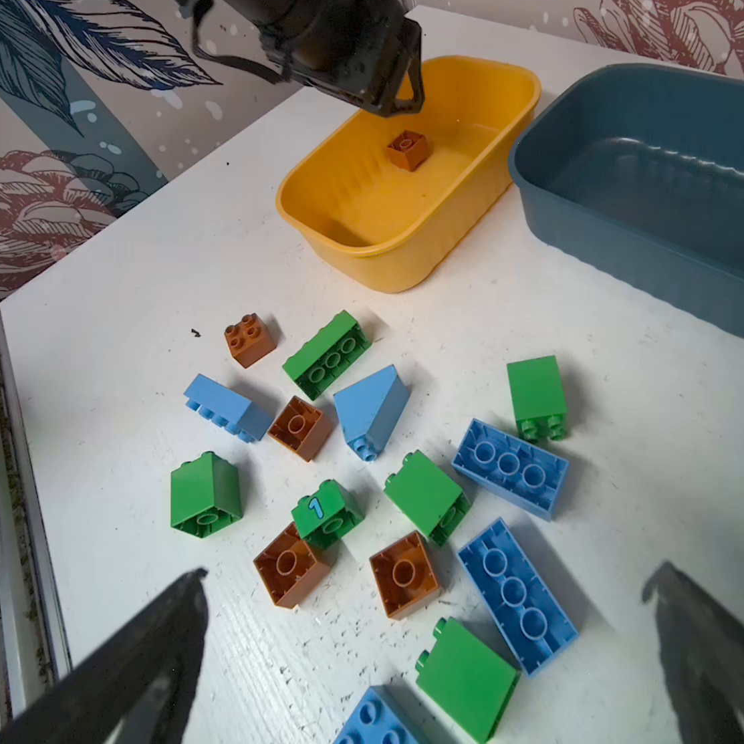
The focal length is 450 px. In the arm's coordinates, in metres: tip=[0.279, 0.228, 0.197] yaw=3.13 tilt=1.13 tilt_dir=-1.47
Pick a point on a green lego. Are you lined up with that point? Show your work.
Green lego: pixel (467, 678)
Going straight down, the gripper lands at: (507, 652)
Gap right in the picture ≈ -0.020 m
Gap up in the picture ≈ -0.009 m
Picture right, in the arm's axes = (cos(yaw), sin(yaw)) = (cos(3.13), sin(3.13)) = (-1.000, 0.012)
Picture up, in the arm's axes = (-sin(yaw), cos(yaw)) = (-0.012, -1.000)
Move = gap right × picture right + gap up × picture up = -0.020 × (-1.000, 0.012) + (-0.009) × (-0.012, -1.000) = (0.020, 0.009) m
New position = tip + move = (0.279, 0.228) + (0.020, 0.009) = (0.299, 0.237) m
Length of the move = √(0.020² + 0.009²) = 0.022 m
Lined up (within 0.02 m)? 0.022 ≥ 0.02, so no
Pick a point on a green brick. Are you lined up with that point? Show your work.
Green brick: pixel (204, 480)
Going straight down, the gripper lands at: (507, 652)
Gap right in the picture ≈ -0.194 m
Gap up in the picture ≈ 0.096 m
Picture right, in the arm's axes = (cos(yaw), sin(yaw)) = (cos(3.13), sin(3.13)) = (-1.000, 0.012)
Picture up, in the arm's axes = (-sin(yaw), cos(yaw)) = (-0.012, -1.000)
Move = gap right × picture right + gap up × picture up = -0.194 × (-1.000, 0.012) + 0.096 × (-0.012, -1.000) = (0.193, -0.098) m
New position = tip + move = (0.279, 0.228) + (0.193, -0.098) = (0.472, 0.130) m
Length of the move = √(0.193² + (-0.098)²) = 0.216 m
Lined up (within 0.02 m)? 0.216 ≥ 0.02, so no
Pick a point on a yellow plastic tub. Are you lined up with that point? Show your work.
Yellow plastic tub: pixel (383, 221)
Going straight down, the gripper lands at: (507, 652)
Gap right in the picture ≈ -0.087 m
Gap up in the picture ≈ 0.338 m
Picture right, in the arm's axes = (cos(yaw), sin(yaw)) = (cos(3.13), sin(3.13)) = (-1.000, 0.012)
Picture up, in the arm's axes = (-sin(yaw), cos(yaw)) = (-0.012, -1.000)
Move = gap right × picture right + gap up × picture up = -0.087 × (-1.000, 0.012) + 0.338 × (-0.012, -1.000) = (0.083, -0.339) m
New position = tip + move = (0.279, 0.228) + (0.083, -0.339) = (0.362, -0.111) m
Length of the move = √(0.083² + (-0.339)²) = 0.349 m
Lined up (within 0.02 m)? 0.349 ≥ 0.02, so no
